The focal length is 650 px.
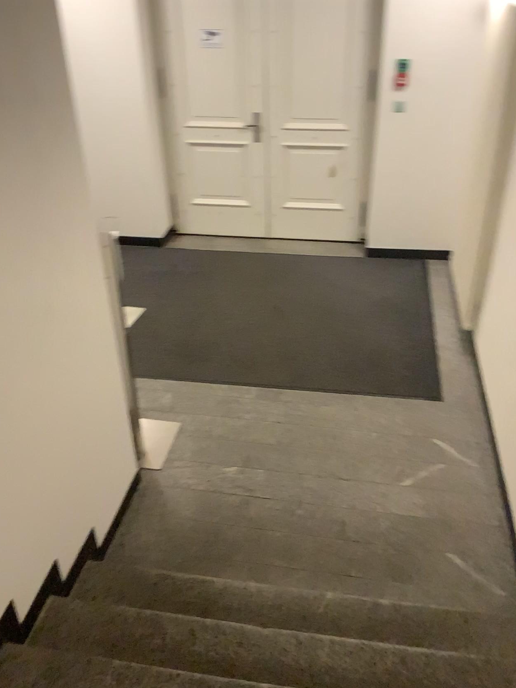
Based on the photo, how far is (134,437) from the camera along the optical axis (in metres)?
3.57

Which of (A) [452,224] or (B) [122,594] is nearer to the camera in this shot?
(B) [122,594]

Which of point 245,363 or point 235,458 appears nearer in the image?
point 235,458

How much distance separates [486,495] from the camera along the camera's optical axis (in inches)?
134

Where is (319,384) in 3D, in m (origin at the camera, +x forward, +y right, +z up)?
(4.22, 0.40, -0.26)

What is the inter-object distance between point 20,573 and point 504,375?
223cm

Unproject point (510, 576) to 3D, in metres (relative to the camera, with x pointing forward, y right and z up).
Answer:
(2.88, 1.11, -1.02)

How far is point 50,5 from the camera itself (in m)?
2.22

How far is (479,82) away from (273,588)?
288 centimetres

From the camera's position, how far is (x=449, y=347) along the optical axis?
4.55 meters

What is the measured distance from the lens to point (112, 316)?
3044 mm

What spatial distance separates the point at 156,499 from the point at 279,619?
104 centimetres

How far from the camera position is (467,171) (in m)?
3.95

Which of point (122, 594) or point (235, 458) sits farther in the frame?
point (235, 458)

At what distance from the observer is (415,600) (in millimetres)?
2800

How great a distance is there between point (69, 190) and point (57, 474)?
1.10m

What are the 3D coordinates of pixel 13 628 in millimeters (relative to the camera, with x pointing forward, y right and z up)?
(2336, -859, -1002)

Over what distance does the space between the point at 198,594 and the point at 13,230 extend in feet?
5.35

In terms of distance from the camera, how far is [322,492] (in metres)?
3.46

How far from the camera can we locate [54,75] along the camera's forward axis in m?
2.27

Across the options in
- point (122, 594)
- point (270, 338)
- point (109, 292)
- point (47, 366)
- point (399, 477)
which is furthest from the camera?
point (270, 338)

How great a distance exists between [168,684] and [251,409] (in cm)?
202

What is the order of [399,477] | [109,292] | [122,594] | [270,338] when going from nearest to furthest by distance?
[122,594], [109,292], [399,477], [270,338]
